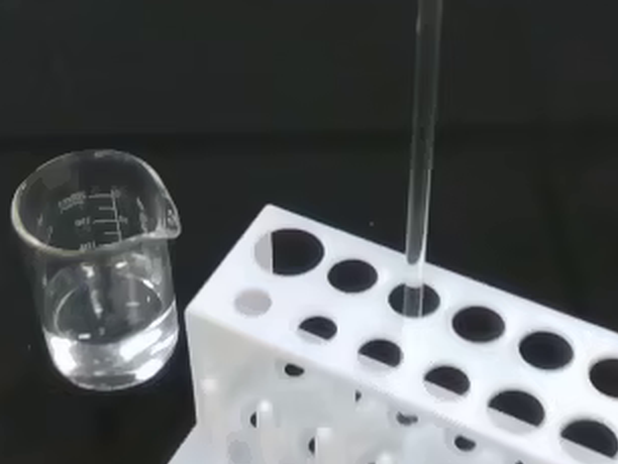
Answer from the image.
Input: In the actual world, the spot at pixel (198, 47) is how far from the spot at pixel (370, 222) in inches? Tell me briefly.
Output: Looks like 7.5 in.
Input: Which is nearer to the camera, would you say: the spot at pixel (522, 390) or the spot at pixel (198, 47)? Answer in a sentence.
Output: The spot at pixel (522, 390) is in front.
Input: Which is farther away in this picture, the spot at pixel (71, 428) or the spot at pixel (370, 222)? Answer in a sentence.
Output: The spot at pixel (370, 222) is farther.
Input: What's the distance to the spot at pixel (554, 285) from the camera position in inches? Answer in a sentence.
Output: It's about 25.3 in away.
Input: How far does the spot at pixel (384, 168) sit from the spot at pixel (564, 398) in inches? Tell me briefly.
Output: Somewhere around 9.9 in.
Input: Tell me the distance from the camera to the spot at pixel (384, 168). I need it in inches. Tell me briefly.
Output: Close to 27.8 in.
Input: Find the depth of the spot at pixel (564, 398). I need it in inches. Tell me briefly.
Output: Somewhere near 18.9 in.
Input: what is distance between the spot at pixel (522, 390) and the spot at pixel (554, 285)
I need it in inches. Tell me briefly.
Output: Looks like 6.5 in.
